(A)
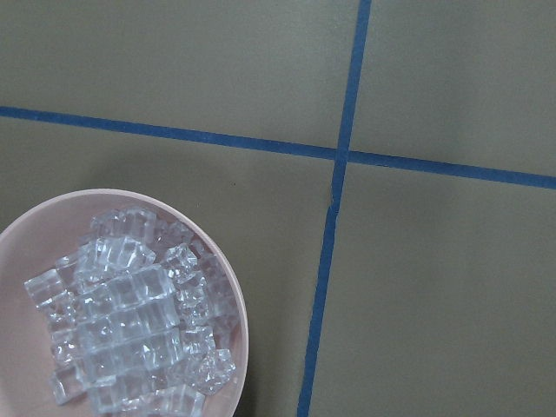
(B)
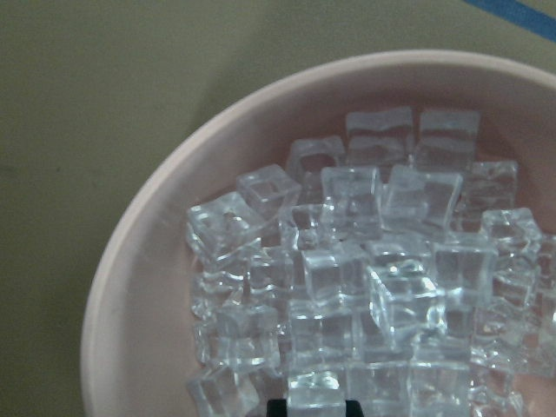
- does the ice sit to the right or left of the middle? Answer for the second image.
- Right.
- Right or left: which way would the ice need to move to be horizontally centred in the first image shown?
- Right.
